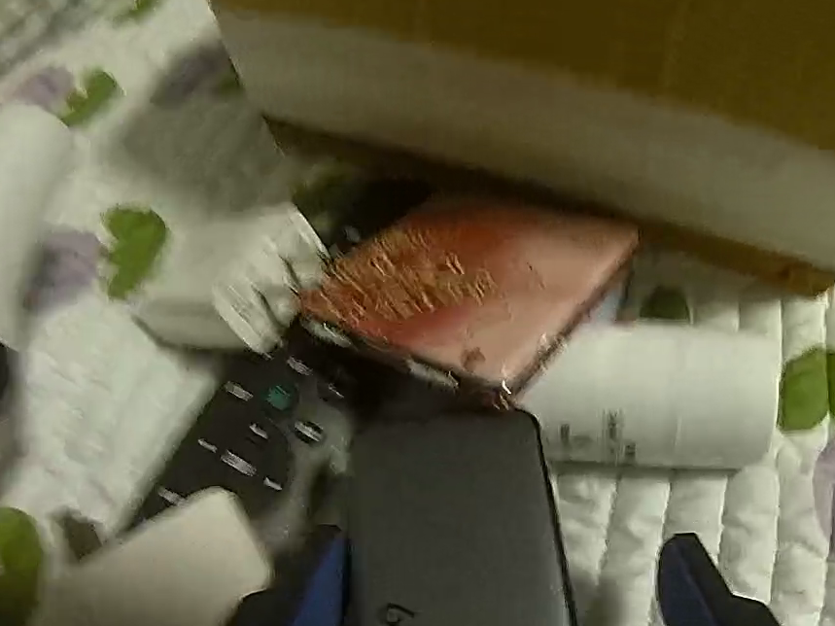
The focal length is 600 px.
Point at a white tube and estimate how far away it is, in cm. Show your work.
Location: (654, 401)
Opposite edges: (646, 469), (653, 322)
Size in pixels = sqrt((653 - 646)**2 + (469 - 322)**2) = 147 px
True size ~ 3.5 cm
Depth = focal length * true size / size in pixels = 600 * 3.5 / 147 = 14.3 cm
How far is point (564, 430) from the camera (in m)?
0.135
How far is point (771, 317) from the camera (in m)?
0.175
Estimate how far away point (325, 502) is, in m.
0.144
